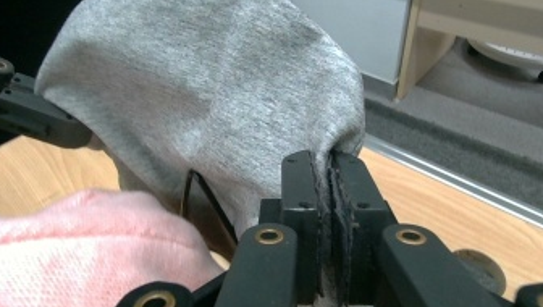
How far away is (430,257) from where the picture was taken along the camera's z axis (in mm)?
61

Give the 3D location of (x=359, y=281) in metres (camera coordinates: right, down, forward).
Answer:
(0.020, 0.029, 0.078)

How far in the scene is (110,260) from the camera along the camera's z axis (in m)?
0.11

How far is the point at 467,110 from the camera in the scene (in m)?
1.35

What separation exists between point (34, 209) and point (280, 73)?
0.39 meters

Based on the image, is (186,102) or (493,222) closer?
(186,102)

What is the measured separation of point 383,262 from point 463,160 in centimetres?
126.9

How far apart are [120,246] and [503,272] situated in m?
0.31

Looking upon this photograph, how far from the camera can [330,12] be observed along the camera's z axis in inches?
55.73

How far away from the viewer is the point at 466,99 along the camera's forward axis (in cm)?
140.2

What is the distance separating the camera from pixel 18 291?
0.10m

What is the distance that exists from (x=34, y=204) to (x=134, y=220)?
1.146 ft

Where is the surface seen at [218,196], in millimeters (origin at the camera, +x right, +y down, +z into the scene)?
(-24, 20, 164)

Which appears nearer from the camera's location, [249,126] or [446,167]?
[249,126]

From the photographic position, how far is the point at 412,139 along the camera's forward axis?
4.159ft

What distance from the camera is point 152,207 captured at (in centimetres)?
14.5

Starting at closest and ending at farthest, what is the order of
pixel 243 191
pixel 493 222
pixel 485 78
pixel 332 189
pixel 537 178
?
1. pixel 332 189
2. pixel 243 191
3. pixel 493 222
4. pixel 537 178
5. pixel 485 78

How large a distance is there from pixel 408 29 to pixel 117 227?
1345 millimetres

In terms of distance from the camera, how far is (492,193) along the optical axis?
1.05 metres

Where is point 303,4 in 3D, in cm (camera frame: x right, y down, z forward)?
(13.6, -63.2, 148.4)

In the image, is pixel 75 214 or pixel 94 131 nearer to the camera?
pixel 75 214

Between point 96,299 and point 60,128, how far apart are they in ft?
0.37

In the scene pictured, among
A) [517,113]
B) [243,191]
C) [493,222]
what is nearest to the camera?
[243,191]
